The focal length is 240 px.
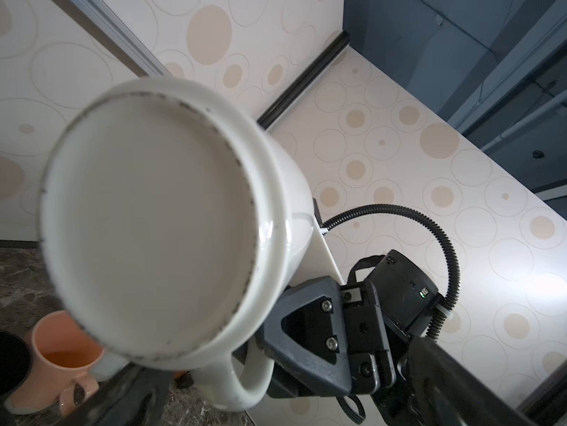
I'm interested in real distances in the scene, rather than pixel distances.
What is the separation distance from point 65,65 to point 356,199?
0.671 m

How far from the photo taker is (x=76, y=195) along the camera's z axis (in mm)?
72

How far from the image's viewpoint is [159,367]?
0.068m

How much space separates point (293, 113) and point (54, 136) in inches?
23.29

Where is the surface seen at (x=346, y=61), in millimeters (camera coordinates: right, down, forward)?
(208, -460, 781)

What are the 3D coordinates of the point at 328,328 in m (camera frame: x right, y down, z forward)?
(0.029, 0.070, 0.155)

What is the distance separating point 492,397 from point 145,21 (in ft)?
1.840

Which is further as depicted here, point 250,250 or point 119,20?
point 119,20

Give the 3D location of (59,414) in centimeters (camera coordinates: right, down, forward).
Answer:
(-32.2, 27.1, 35.5)

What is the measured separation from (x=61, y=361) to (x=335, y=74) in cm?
91.4

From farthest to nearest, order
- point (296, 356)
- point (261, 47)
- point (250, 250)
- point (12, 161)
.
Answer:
point (261, 47)
point (12, 161)
point (296, 356)
point (250, 250)

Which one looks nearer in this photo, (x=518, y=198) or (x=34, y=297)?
(x=34, y=297)

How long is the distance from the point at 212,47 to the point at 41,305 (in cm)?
56.1

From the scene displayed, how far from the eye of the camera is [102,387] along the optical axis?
70mm

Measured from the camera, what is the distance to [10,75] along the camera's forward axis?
35.1 cm

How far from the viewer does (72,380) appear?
0.326 metres

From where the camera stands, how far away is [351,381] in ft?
0.485

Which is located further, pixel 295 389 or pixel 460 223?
pixel 460 223

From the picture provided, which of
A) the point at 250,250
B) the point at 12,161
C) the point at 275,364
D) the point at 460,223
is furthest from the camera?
the point at 460,223

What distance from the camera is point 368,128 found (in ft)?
2.426

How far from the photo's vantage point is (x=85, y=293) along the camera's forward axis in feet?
0.237

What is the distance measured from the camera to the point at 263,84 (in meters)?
0.699

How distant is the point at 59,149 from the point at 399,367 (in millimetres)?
274
